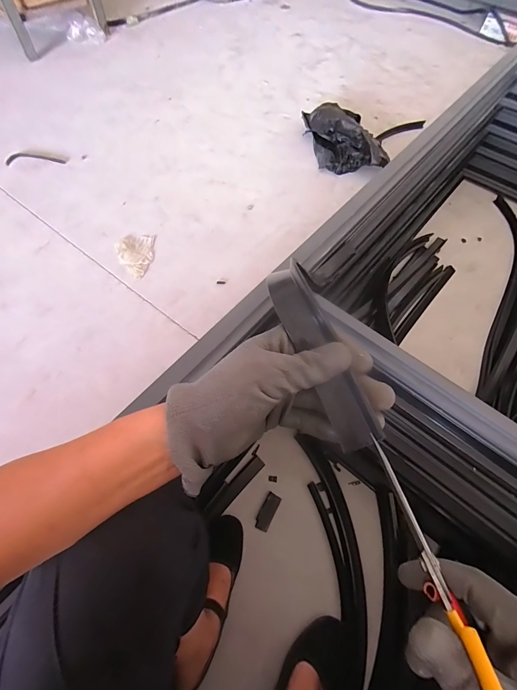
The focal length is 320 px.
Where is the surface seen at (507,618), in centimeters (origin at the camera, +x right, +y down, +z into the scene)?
(14.2, 15.6, 18.2)

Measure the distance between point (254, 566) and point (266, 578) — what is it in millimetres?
30

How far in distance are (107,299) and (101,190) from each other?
0.480 meters

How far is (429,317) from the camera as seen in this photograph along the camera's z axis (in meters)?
0.928

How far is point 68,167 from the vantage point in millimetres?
1205

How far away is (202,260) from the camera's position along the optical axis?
1.008 metres

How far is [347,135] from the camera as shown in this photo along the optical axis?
1.194 meters

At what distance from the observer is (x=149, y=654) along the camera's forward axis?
0.978ft

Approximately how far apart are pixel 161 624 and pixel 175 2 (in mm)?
2936

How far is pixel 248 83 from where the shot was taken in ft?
5.011

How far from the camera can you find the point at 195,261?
100.5 cm

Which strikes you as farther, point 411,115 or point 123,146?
point 411,115

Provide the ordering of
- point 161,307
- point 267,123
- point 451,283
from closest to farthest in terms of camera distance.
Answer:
point 161,307
point 451,283
point 267,123

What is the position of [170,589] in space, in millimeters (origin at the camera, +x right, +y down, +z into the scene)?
(-84, 234, 305)

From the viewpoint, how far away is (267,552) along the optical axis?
63.9 cm

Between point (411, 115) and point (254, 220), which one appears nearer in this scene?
point (254, 220)

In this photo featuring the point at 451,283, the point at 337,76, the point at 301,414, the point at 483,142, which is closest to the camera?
the point at 301,414

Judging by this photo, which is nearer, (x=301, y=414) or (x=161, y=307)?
(x=301, y=414)

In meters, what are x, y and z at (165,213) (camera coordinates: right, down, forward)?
(-0.312, -0.442, 1.072)

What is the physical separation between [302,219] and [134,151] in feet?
2.306

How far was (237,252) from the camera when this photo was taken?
102.6 centimetres

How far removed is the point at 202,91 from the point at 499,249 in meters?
1.412

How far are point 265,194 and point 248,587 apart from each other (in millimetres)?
1141
